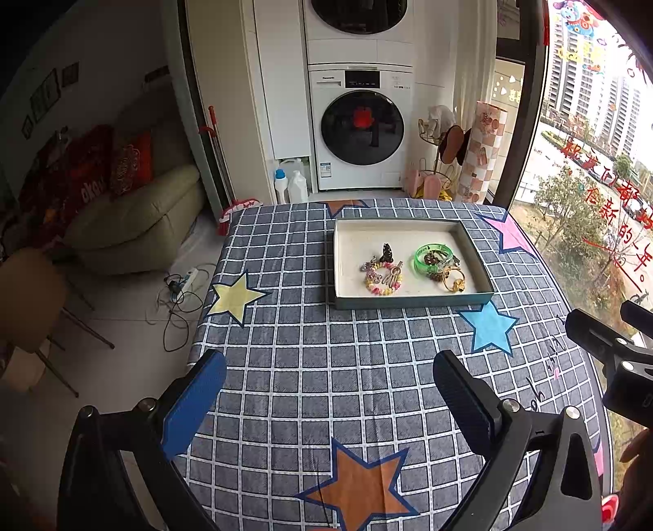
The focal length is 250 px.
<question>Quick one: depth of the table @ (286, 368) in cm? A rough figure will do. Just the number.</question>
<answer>36</answer>
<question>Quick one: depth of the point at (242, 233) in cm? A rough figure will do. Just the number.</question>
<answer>57</answer>
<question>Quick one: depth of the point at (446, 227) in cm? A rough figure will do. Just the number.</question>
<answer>53</answer>
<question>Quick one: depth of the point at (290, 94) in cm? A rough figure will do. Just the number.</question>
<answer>115</answer>
